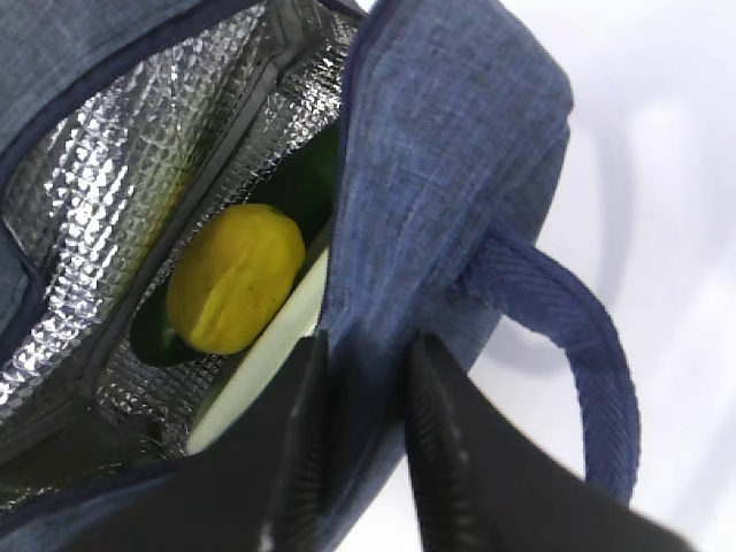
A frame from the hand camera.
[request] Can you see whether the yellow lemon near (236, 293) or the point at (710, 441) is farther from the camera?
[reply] the point at (710, 441)
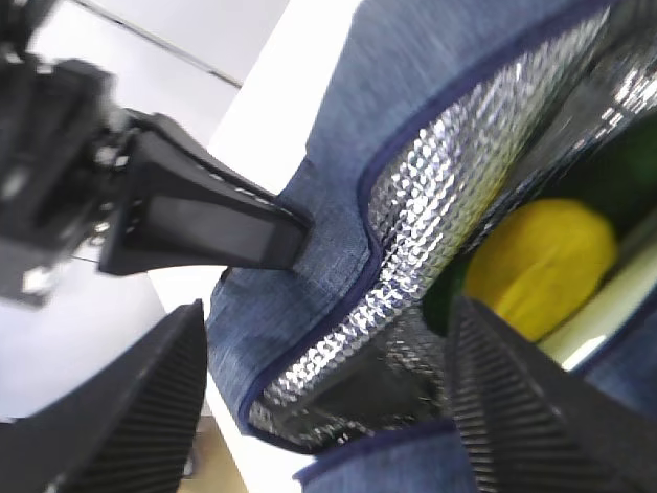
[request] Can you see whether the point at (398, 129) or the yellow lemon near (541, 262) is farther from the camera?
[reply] the yellow lemon near (541, 262)
